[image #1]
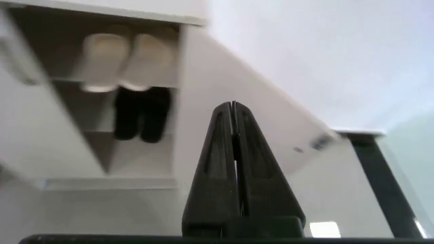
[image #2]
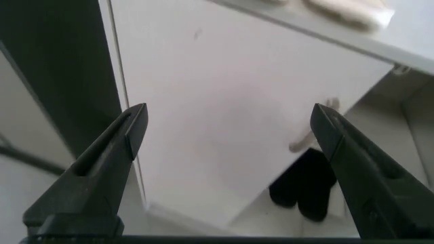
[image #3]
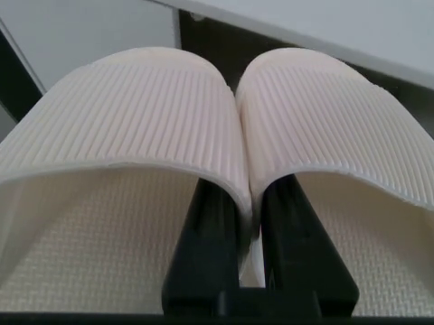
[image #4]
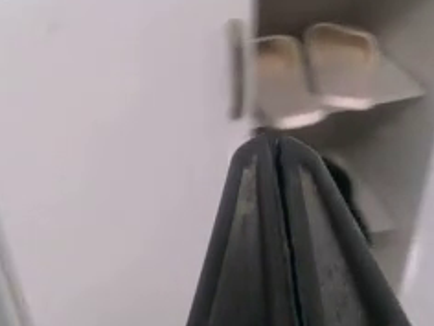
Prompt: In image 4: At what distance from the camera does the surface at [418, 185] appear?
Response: The surface at [418, 185] is at a depth of 68.6 cm.

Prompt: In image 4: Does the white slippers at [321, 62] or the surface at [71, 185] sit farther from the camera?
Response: Between the white slippers at [321, 62] and the surface at [71, 185], the more distant from the lens is the white slippers at [321, 62].

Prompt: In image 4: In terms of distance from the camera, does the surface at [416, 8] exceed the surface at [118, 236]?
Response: yes

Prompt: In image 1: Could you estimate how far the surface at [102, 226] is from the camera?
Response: Relative to the camera, the surface at [102, 226] sits at a depth of 85.0 cm.

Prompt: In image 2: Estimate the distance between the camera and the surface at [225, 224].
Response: The distance from the camera to the surface at [225, 224] is 64.1 cm.

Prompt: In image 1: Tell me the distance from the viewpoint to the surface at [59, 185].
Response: Relative to the camera, the surface at [59, 185] sits at a depth of 89.3 cm.

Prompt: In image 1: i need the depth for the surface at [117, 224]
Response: The camera is separated from the surface at [117, 224] by 84.3 cm.

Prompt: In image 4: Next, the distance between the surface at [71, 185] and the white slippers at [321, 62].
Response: The Euclidean distance from the surface at [71, 185] to the white slippers at [321, 62] measures 32.1 cm.

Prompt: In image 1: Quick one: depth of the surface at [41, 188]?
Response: The estimated depth of the surface at [41, 188] from the camera is 88.2 cm.

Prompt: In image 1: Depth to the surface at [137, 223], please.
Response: Seen from the camera, the surface at [137, 223] lies at a depth of 84.3 cm.

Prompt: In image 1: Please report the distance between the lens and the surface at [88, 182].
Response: The range from the camera to the surface at [88, 182] is 90.9 cm.

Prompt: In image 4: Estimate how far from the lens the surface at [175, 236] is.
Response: Relative to the camera, the surface at [175, 236] sits at a depth of 55.0 cm.

